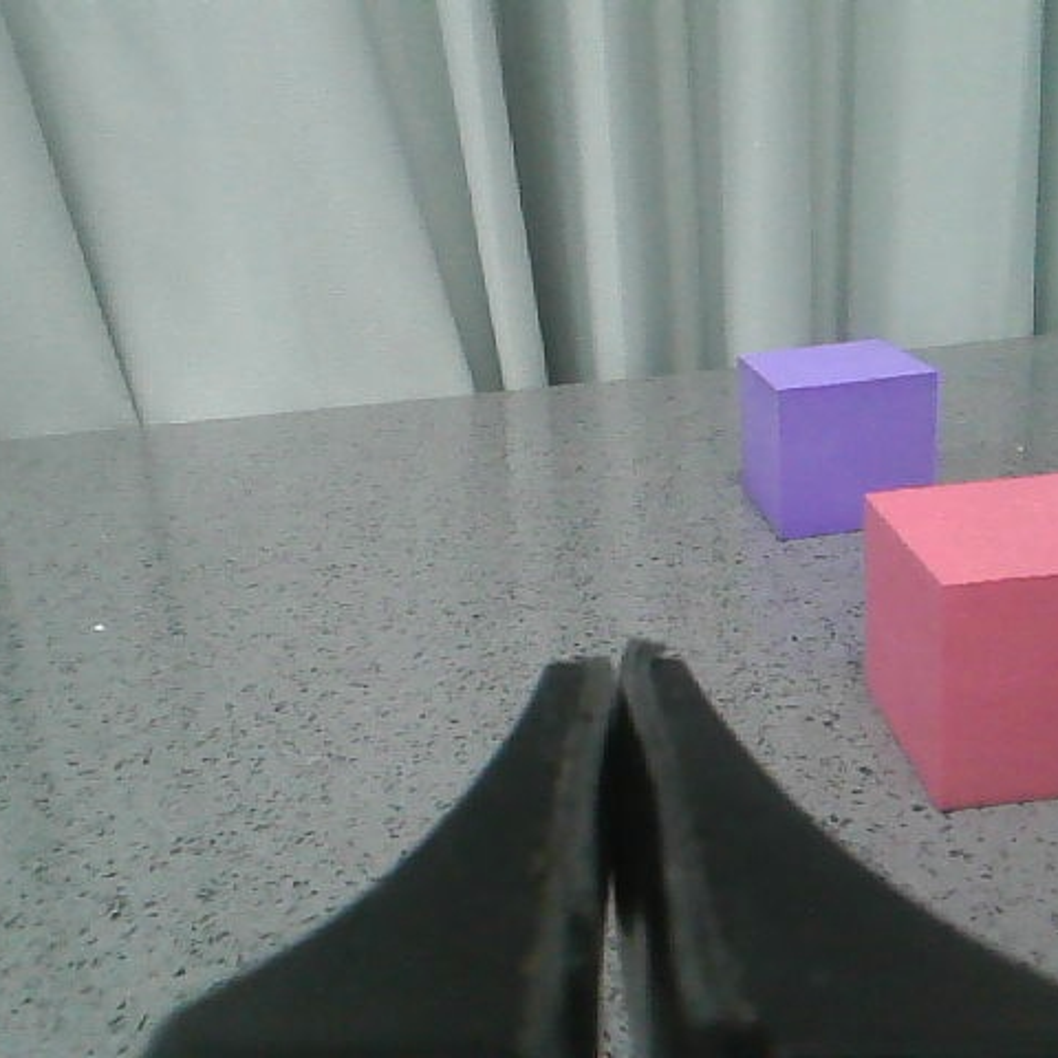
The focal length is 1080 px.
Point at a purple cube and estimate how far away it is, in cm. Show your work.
Pixel: (838, 417)
Edge pixels: (744, 448), (935, 428)
Size in the image = √((935 − 744)² + (448 − 428)²) = 192 px
True size ≈ 7.6 cm
Depth = focal length × true size ÷ size in the image = 1080 × 7.6 ÷ 192 = 42.8 cm
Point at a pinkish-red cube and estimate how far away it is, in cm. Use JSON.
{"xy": [1034, 607], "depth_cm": 23.9}
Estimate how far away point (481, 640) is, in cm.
35.3
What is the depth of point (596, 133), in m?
0.614
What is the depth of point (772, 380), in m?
0.402
